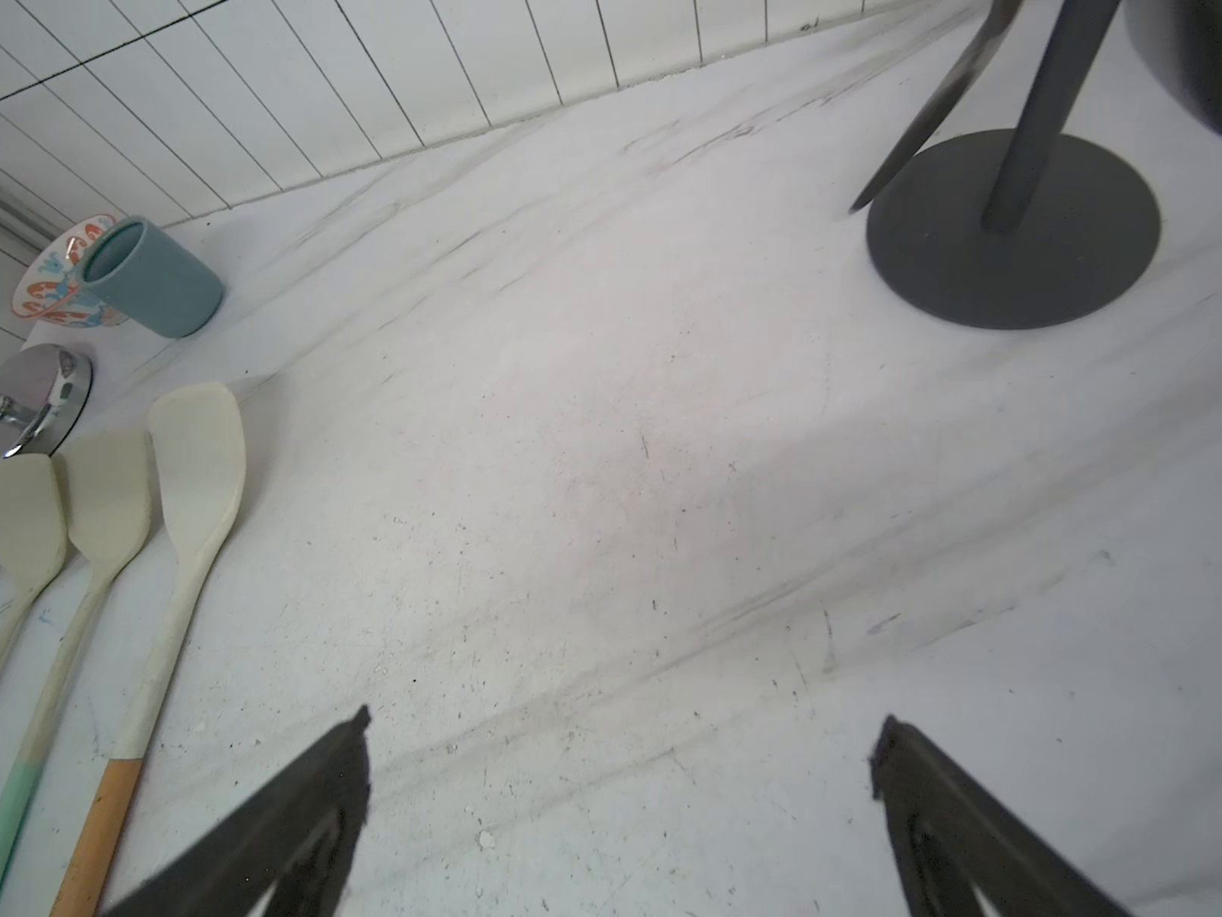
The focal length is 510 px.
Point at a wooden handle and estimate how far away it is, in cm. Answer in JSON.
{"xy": [82, 883], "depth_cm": 27.5}
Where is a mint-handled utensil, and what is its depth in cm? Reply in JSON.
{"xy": [16, 488], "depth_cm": 39.3}
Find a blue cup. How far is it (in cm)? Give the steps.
Pixel: (143, 275)
Opposite edges: (127, 315), (176, 242)
Size in pixels = √((176 − 127)² + (315 − 242)²) = 88 px
True size ≈ 7.2 cm
Depth = focal length × true size / size in pixels = 510 × 7.2 / 88 = 41.7 cm
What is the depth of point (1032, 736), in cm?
20.2
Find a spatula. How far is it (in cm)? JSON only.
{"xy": [195, 422], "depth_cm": 36.2}
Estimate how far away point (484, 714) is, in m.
0.265
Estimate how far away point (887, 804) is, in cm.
9.3
